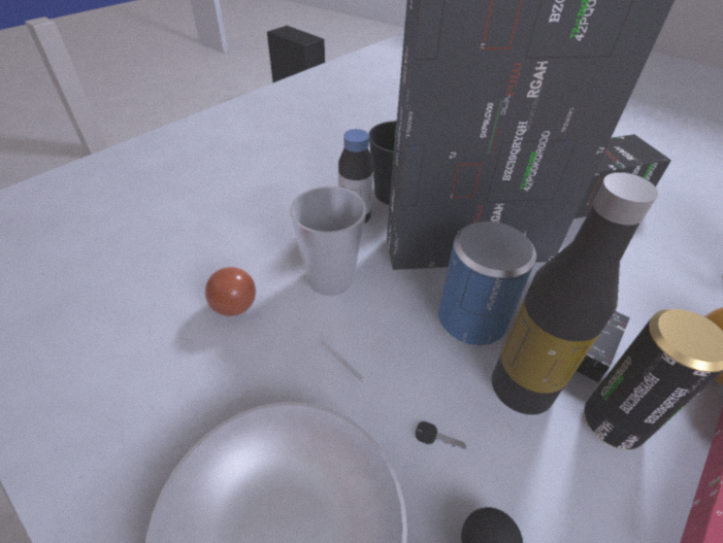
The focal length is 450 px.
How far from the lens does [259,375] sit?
1.433 ft

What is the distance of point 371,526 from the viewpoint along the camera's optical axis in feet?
1.10

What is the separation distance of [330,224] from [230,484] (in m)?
0.28

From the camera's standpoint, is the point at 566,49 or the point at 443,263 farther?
the point at 443,263

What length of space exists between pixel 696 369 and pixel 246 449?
33.2cm

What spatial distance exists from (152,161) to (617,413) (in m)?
0.68

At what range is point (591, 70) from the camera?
0.38m

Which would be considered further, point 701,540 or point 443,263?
point 443,263

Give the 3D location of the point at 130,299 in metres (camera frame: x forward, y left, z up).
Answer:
(0.498, 0.257, -0.031)

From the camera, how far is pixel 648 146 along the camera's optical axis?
609 mm

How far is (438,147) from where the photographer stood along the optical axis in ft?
1.39

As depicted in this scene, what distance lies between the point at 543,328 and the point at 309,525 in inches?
9.10

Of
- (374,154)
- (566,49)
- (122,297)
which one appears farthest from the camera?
(374,154)

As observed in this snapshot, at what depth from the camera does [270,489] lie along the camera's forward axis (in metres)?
0.36

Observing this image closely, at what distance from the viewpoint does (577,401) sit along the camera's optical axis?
1.399 feet

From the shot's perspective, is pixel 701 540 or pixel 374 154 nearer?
pixel 701 540

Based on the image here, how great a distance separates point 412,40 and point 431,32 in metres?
0.02

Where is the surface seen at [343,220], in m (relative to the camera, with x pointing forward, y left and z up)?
(0.500, 0.021, 0.058)

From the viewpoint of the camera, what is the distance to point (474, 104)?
0.40m

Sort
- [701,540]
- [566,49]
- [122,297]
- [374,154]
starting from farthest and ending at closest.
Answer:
[374,154] > [122,297] > [566,49] > [701,540]

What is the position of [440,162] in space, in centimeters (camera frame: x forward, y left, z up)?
(43.6, -7.6, 10.6)

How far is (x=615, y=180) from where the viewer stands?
0.902ft

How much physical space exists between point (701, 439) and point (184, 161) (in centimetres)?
71.6
